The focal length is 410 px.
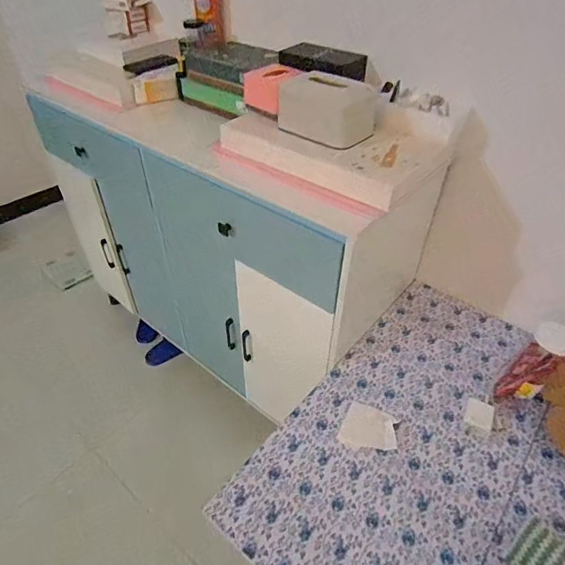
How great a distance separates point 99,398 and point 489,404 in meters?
1.738

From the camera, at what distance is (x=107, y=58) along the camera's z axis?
1191mm

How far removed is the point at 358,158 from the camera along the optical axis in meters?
0.790

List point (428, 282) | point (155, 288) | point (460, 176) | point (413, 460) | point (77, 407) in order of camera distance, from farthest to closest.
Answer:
point (77, 407)
point (155, 288)
point (428, 282)
point (460, 176)
point (413, 460)

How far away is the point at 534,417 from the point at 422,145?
59.2cm

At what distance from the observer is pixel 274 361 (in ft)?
3.590

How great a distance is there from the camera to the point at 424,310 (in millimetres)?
1049

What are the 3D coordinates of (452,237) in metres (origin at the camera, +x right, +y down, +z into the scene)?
(0.434, -0.115, 1.054)

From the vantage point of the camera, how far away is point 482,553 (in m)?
0.650

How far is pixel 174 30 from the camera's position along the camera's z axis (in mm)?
1257

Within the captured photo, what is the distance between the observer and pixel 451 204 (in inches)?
39.79

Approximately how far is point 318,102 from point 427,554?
0.814 m

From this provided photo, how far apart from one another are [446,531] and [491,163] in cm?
73.4

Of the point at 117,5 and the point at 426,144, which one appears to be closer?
the point at 426,144

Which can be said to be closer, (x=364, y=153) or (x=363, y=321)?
(x=364, y=153)

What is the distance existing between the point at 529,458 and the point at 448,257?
0.507 m

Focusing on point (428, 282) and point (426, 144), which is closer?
point (426, 144)

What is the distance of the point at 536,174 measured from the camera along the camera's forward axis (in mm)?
884

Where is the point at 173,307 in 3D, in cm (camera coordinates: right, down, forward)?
(-35.7, 8.2, 134.6)

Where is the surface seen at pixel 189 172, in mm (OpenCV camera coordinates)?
(-201, -238, 892)

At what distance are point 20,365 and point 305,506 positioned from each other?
53.80 inches

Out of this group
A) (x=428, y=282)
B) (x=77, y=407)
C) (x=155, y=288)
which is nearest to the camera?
(x=428, y=282)
